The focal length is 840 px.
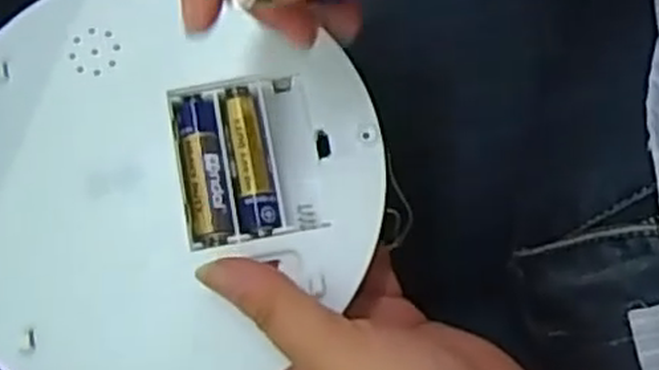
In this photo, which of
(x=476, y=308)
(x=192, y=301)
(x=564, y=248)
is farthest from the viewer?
(x=476, y=308)

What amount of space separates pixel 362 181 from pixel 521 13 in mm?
133

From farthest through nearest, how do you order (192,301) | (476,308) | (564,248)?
(476,308) → (564,248) → (192,301)

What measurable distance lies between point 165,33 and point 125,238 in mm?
73

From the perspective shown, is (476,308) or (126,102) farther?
(476,308)

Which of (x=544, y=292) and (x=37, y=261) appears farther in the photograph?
(x=544, y=292)

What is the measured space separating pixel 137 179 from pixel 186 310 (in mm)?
47

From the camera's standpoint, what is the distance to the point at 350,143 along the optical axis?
0.940 ft

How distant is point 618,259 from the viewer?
0.937ft

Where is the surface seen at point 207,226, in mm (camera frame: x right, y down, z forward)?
(-41, 14, 279)

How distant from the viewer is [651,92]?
0.945 ft

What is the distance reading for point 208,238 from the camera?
0.912 ft

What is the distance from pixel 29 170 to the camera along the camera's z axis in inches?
10.95

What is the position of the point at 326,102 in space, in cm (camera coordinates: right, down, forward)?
(-0.1, -2.9, 29.1)

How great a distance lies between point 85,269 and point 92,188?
27 mm

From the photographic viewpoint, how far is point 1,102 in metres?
0.283

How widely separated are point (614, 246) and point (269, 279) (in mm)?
118

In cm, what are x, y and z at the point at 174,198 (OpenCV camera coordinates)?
(-5.2, 0.4, 28.0)

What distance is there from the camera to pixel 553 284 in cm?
30.8

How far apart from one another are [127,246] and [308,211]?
61mm

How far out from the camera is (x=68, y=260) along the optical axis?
27.2cm

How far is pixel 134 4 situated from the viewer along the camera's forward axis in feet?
0.964

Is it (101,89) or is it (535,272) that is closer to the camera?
(101,89)
